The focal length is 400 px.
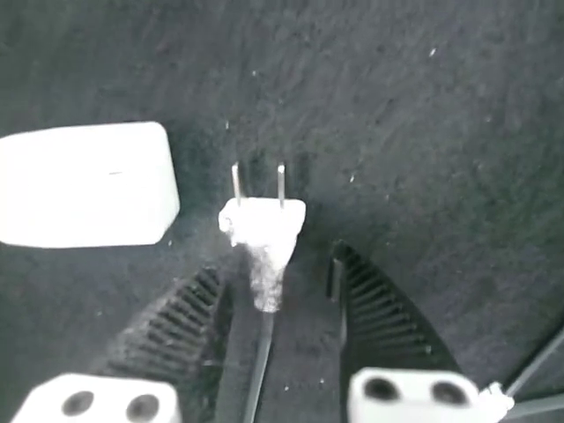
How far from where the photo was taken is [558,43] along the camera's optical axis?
10.2 cm

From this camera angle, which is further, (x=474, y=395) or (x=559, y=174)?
(x=559, y=174)

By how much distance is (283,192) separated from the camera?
0.12m

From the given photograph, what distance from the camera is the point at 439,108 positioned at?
110 millimetres

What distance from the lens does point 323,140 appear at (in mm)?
114

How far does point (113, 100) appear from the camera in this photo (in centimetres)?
11.2

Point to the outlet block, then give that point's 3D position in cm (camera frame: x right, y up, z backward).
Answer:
[84,183], at (-4.9, 0.6, -10.2)

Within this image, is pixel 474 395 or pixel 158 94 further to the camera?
pixel 158 94

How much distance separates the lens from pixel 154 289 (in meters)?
0.14

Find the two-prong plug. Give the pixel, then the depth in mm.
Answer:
(262, 220), 117 mm

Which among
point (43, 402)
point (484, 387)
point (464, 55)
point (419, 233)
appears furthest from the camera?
point (484, 387)

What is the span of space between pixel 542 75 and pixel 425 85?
3.0 centimetres

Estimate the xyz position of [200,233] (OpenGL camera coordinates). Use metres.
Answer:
(-0.025, -0.009, -0.128)

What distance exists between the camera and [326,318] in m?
0.14

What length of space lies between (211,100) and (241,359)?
0.10 metres

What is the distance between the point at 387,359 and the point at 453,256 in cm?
5.7

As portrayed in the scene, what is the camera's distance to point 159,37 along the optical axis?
4.11 inches

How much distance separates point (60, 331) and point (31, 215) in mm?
63

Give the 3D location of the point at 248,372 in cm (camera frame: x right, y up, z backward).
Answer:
(-1.1, -6.3, -15.2)
